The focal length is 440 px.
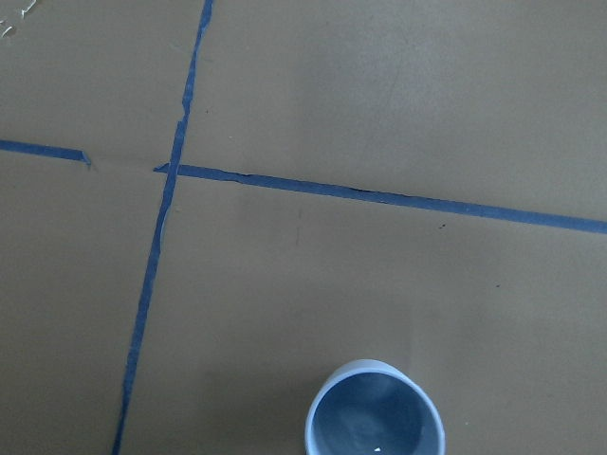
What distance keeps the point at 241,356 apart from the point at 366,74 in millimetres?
269

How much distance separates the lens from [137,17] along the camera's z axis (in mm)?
422

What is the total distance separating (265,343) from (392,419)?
0.117m

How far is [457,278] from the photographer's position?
1.178 feet

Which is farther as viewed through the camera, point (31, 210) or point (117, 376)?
point (31, 210)

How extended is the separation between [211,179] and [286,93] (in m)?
0.103

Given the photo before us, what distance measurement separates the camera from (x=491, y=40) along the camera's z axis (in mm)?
384

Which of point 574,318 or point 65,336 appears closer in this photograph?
point 574,318

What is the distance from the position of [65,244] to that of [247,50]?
242mm

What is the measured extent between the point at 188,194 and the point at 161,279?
0.255ft

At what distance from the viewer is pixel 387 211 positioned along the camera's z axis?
372mm

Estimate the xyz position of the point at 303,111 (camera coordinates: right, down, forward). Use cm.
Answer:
(-0.1, -10.3, 39.2)

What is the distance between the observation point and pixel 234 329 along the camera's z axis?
1.216ft

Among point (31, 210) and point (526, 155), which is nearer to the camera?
point (526, 155)

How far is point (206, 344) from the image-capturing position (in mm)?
371

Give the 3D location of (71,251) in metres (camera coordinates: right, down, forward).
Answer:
(-0.210, 0.023, 0.395)

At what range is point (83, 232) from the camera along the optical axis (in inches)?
15.60

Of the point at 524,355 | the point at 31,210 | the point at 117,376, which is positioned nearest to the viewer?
the point at 524,355

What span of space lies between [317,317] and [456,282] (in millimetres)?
118

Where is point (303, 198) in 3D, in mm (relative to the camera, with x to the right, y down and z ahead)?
(-1, -24, 381)

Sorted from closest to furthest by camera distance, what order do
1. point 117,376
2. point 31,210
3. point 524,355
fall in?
1. point 524,355
2. point 117,376
3. point 31,210

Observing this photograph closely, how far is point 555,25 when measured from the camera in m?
0.381

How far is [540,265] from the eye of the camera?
354mm
